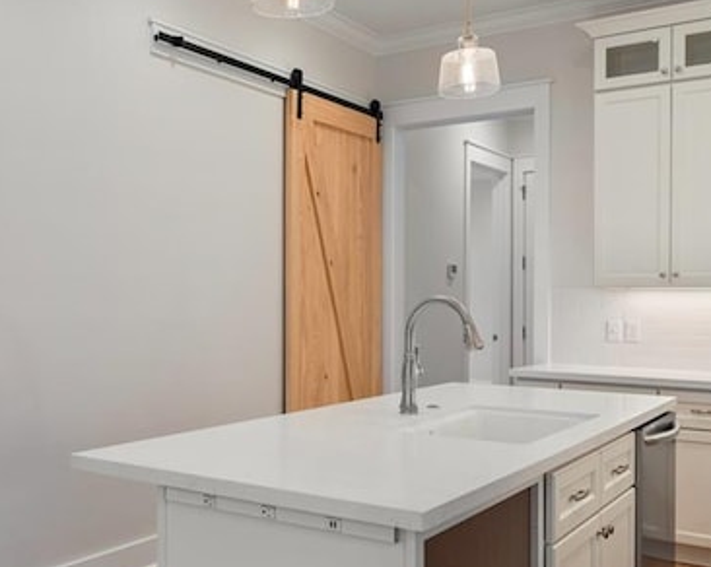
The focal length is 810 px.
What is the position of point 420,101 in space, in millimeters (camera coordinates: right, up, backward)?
(405, 1144, -5209)

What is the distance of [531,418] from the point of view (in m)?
2.55

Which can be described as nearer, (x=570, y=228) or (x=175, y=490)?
(x=175, y=490)

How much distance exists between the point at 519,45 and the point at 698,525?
2.77m

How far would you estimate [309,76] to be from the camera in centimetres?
465

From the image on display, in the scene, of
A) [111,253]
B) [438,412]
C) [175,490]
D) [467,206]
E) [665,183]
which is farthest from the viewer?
[467,206]

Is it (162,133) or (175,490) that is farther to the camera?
(162,133)

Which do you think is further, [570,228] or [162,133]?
[570,228]

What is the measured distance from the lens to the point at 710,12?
3.93 m

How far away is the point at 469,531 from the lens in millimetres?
2101

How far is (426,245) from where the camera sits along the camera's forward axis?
19.2ft

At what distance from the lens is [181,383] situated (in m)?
3.69

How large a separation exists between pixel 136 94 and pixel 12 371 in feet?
4.30

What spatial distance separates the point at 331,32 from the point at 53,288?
254 centimetres

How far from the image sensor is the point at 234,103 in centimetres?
405

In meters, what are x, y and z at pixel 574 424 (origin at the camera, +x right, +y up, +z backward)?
(0.64, -0.42, -2.42)

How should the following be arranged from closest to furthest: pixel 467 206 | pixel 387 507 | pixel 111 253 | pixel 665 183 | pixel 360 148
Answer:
1. pixel 387 507
2. pixel 111 253
3. pixel 665 183
4. pixel 360 148
5. pixel 467 206

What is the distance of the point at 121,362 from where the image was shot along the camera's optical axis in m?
3.38

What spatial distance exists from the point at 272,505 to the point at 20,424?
1818 mm

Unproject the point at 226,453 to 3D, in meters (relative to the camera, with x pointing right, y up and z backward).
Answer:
(-0.29, -0.39, -1.81)

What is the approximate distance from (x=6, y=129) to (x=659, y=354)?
3.34 meters

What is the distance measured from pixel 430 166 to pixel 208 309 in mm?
2600

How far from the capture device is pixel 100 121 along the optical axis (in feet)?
10.8
